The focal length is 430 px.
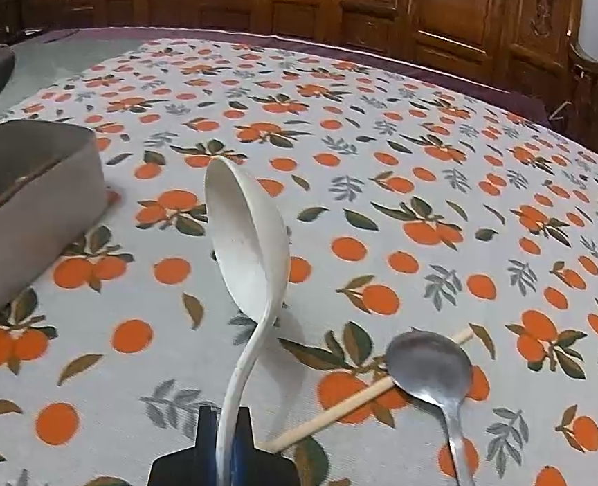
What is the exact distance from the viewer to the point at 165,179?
11.98 inches

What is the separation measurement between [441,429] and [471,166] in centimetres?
27.7

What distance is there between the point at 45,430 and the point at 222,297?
112mm

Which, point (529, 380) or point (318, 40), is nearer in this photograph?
point (529, 380)

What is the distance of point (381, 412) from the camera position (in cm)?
17.7

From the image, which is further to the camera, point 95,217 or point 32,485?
point 95,217

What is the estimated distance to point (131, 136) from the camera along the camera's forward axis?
0.36 metres

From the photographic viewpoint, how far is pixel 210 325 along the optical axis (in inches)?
8.04

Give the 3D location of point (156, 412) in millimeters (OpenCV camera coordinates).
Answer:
(-60, 72, 164)

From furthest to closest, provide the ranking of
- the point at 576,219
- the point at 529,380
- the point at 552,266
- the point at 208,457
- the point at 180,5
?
the point at 180,5 > the point at 576,219 > the point at 552,266 > the point at 529,380 > the point at 208,457

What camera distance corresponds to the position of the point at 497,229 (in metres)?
0.30

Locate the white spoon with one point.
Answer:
(246, 244)

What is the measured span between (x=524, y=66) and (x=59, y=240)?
3.973 ft

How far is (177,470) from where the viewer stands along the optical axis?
8.3 cm

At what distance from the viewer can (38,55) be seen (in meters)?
0.67

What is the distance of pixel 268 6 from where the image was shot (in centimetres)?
120.8

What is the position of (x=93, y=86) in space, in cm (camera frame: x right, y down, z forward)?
(-25.1, -21.2, 47.8)

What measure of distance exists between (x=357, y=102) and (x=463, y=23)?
2.743ft
